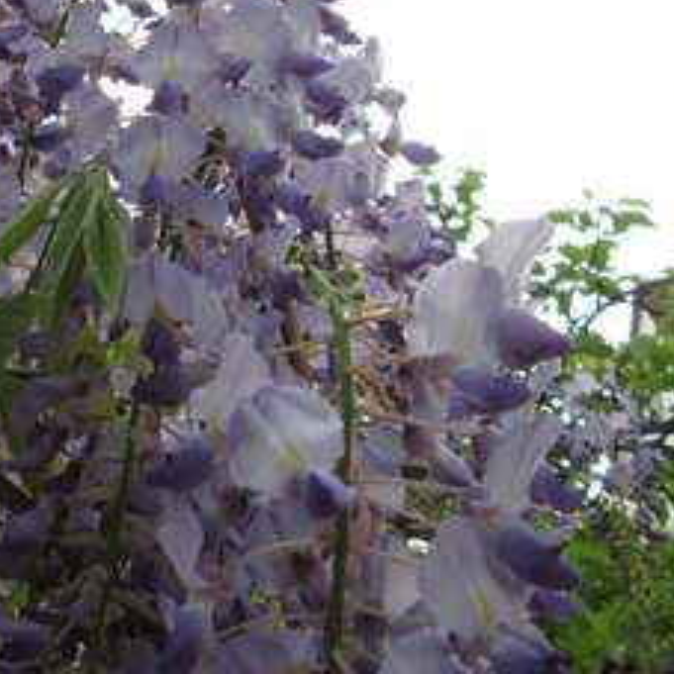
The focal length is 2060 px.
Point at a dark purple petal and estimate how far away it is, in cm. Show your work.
Location: (532, 559)
Edge pixels: (497, 532), (577, 586)
Span in pixels = √((577 - 497)² + (586 - 532)²) = 97 px
Real span ≈ 1.5 cm
Distance from the camera = focal length · real span / span in pixels = 2060 · 1.5 / 97 = 31.9 cm
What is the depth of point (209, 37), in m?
0.396
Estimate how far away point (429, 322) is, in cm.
35.9
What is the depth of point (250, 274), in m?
0.402
